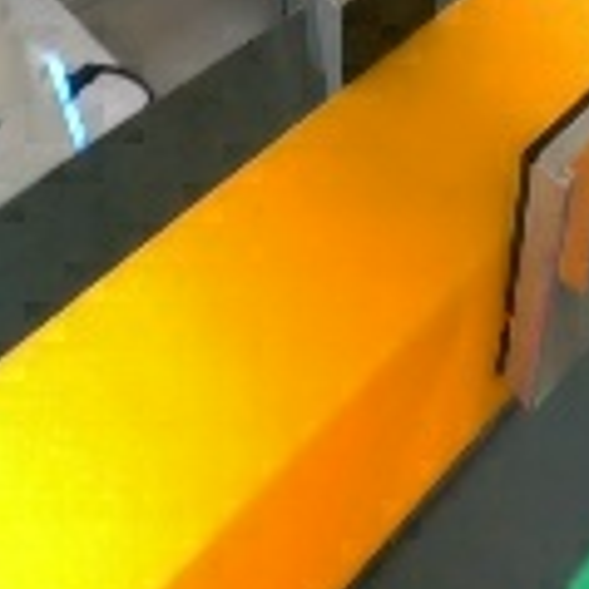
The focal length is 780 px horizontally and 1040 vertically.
<question>Could you estimate how far pixel column 274, row 279 is from the camera, in m? Number only.</question>
<answer>0.125</answer>
<question>the depth at pixel column 121, row 442, in m? Number only.</question>
<answer>0.111</answer>
<question>Which lies at the greater depth: pixel column 378, row 472 or pixel column 502, row 423?</question>
<answer>pixel column 502, row 423</answer>
<question>Work out how far pixel column 155, row 264 is from the camera's viewpoint. Report lengths in m. Number only.</question>
<answer>0.129</answer>
<question>depth from camera for pixel column 309, row 457
Report lengths in m. Number only.</question>
<answer>0.110</answer>
<question>Report the depth value at pixel column 279, row 279. Report lengths in m. Number only.</question>
<answer>0.125</answer>
